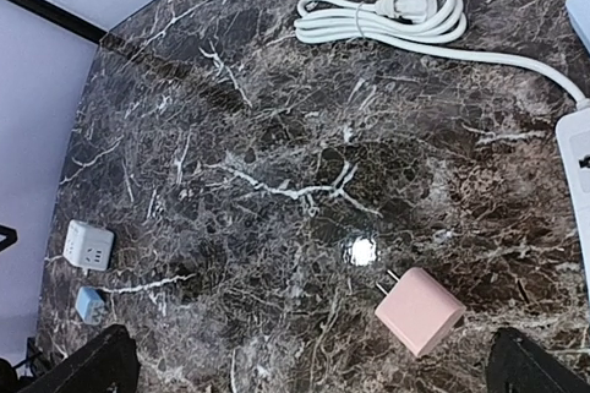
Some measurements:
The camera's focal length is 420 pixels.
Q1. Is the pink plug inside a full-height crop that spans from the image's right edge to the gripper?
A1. Yes

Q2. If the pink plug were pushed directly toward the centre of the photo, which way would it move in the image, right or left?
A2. Left

